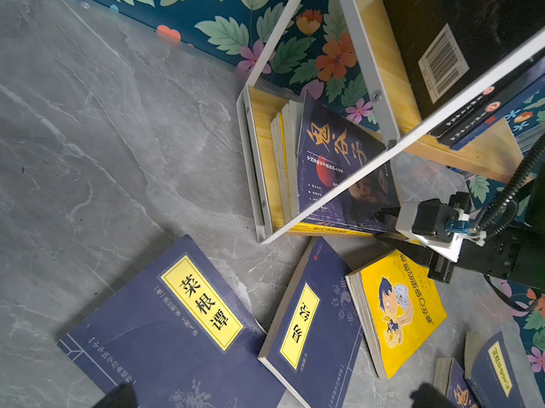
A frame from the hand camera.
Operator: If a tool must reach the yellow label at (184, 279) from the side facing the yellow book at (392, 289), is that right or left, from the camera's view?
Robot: right
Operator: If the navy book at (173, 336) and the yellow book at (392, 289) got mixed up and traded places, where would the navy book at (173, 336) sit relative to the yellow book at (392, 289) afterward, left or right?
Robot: right
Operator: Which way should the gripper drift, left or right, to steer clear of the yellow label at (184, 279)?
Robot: right
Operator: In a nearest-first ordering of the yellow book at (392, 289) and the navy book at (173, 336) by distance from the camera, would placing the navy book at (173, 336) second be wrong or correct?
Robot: wrong
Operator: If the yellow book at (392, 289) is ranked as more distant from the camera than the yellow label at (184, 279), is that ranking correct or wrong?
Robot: correct
